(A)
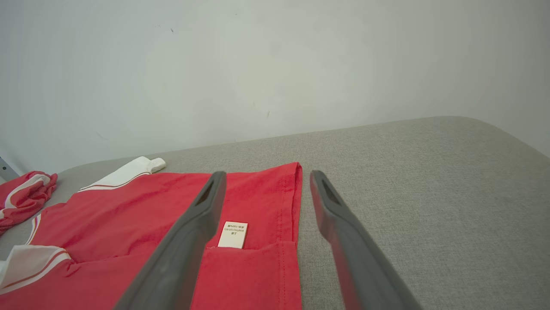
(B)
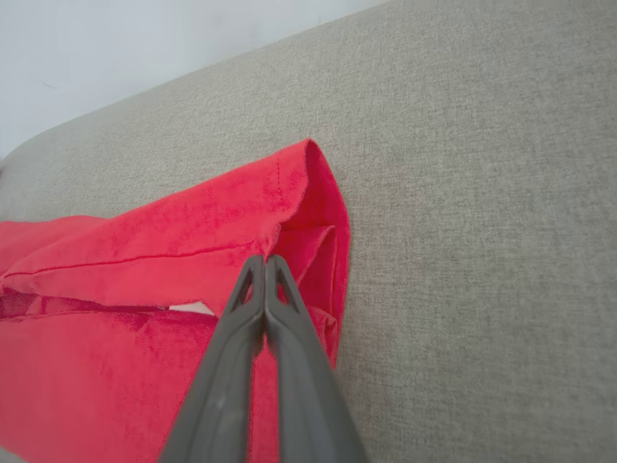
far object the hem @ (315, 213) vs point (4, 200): point (4, 200)
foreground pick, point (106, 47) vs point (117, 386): point (117, 386)
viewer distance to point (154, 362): 13.2 cm
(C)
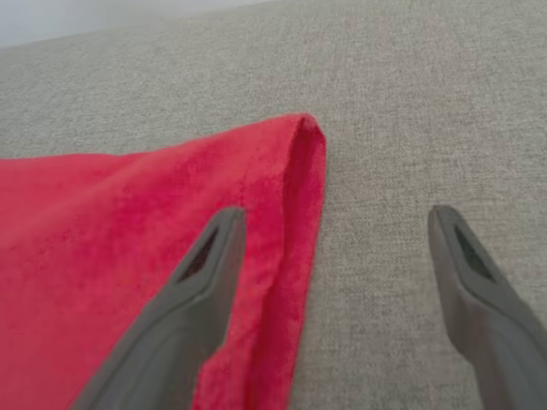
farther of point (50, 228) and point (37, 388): point (50, 228)
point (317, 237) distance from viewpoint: 14.0 cm
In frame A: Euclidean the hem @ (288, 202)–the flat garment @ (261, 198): 3.7 cm
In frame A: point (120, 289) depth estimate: 19.8 cm
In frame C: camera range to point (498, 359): 7.0 cm
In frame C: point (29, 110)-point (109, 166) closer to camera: point (109, 166)
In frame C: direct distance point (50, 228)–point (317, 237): 8.5 cm
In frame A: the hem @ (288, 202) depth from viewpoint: 25.4 cm
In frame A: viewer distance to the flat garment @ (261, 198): 27.0 cm
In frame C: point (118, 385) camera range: 7.1 cm
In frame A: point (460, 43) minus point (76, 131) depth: -22.5 cm
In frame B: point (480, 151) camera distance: 14.6 cm
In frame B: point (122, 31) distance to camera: 45.4 cm
